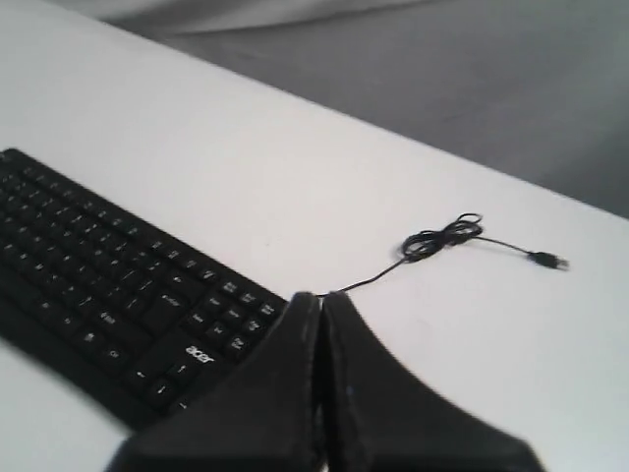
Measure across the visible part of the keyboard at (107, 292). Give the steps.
Physical size ≈ 14.8 cm
Edges: (61, 374), (147, 223)
Size in pixels = √((147 - 61)² + (374 - 223)²) = 174 px
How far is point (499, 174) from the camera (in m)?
0.649
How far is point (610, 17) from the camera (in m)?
0.892
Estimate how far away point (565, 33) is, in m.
0.935
